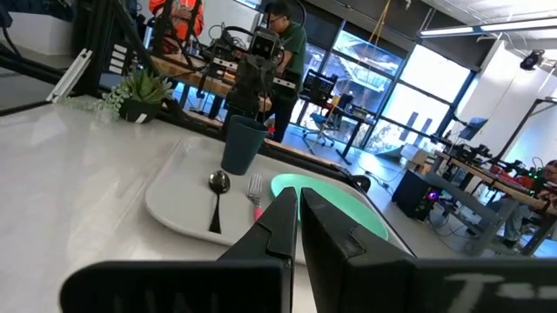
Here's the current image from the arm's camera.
| the spot at 359,69 vs the spot at 476,149 nearer | the spot at 476,149 |
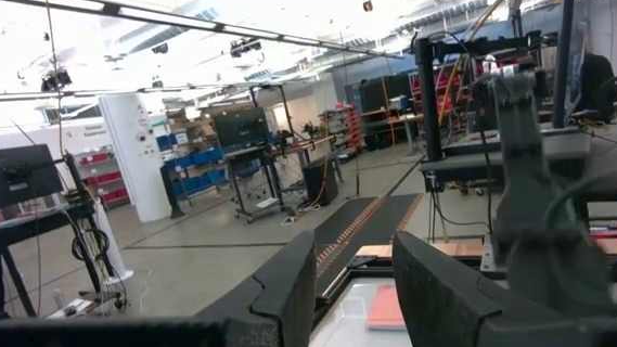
| the spot at 7,17 vs the spot at 144,128 nearer | the spot at 7,17 |
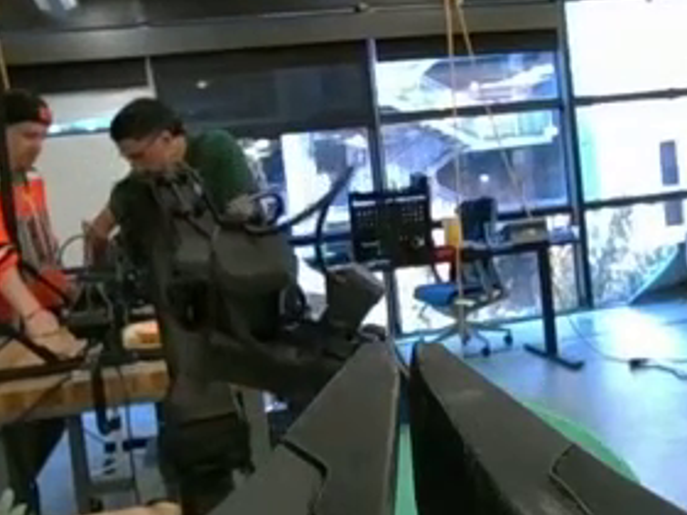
| the spot at 516,472 vs the spot at 185,50 nearer | the spot at 516,472 |
